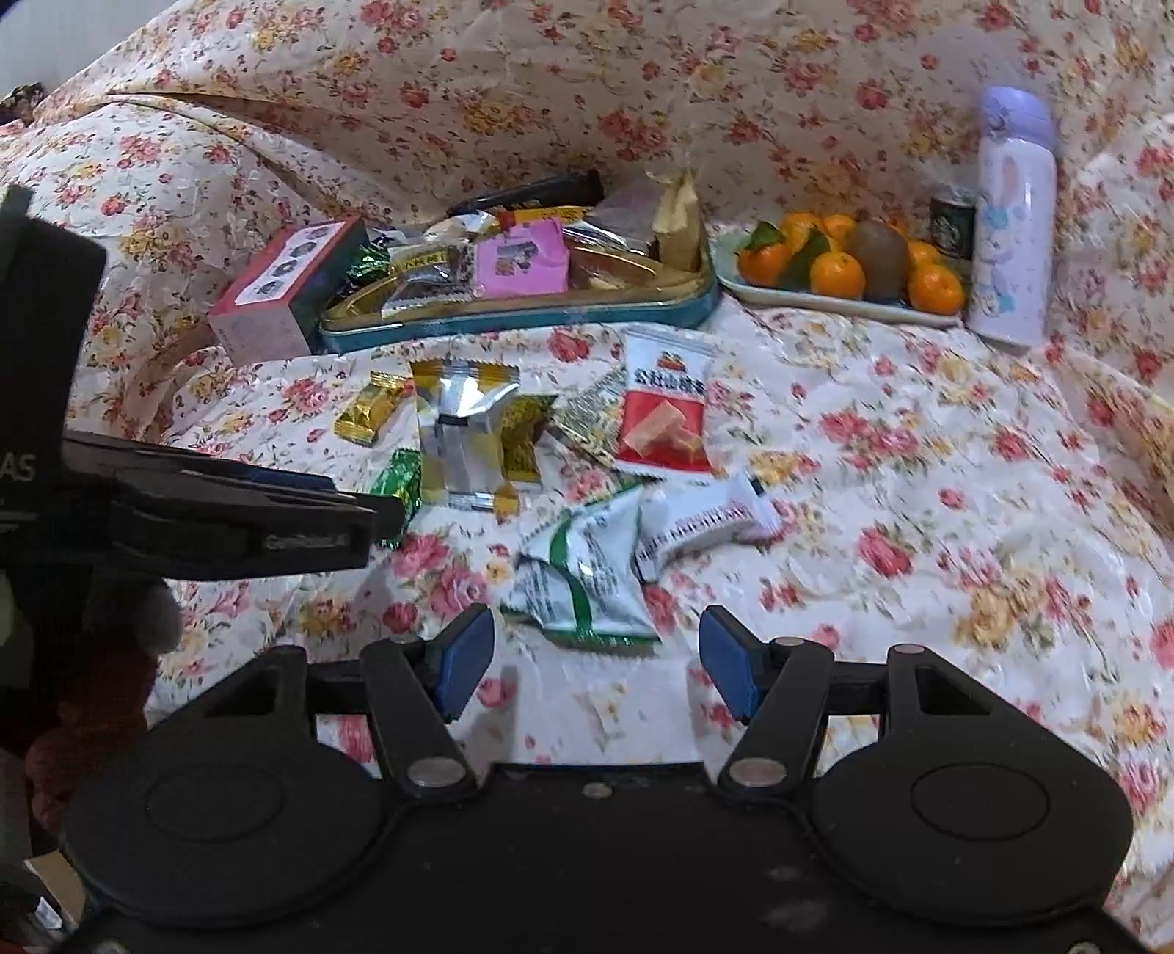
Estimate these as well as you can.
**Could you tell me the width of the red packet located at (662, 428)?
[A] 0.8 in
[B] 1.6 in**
B

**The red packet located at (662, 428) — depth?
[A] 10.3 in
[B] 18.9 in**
A

